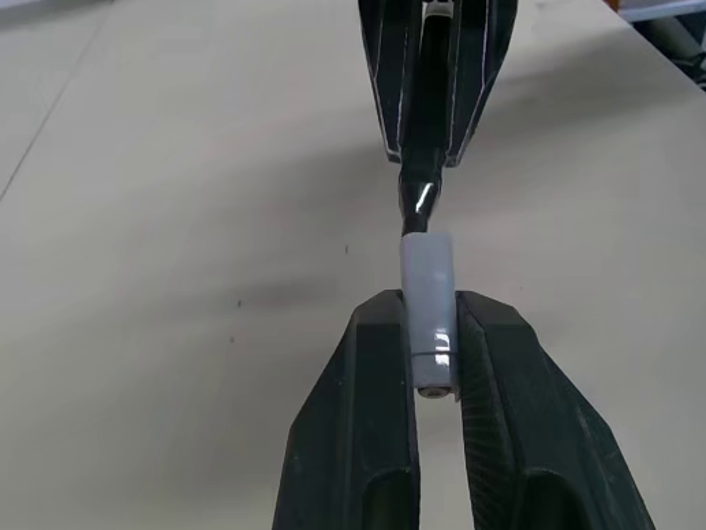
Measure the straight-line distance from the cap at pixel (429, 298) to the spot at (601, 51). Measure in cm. Just about 29.7 centimeters.
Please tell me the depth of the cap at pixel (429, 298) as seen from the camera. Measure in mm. Looks like 92 millimeters.
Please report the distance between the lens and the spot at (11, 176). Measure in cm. 34.4 centimeters from the camera.
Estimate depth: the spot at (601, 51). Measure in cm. Depth: 31.8 centimeters.
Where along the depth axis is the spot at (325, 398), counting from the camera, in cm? Close to 7.1 centimeters.
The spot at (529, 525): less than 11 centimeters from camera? Yes
